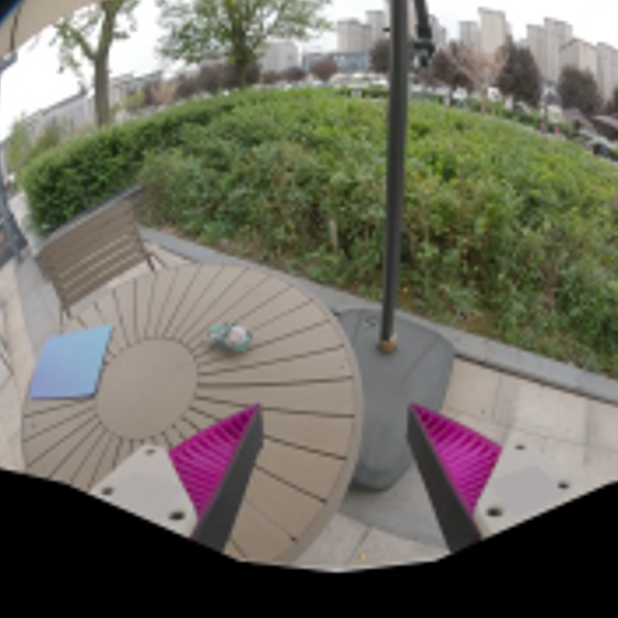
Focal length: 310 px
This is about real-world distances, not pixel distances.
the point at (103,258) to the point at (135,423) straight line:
0.94 metres
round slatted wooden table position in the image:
(163,395)
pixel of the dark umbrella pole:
(391,219)
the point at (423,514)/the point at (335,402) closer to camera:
the point at (335,402)
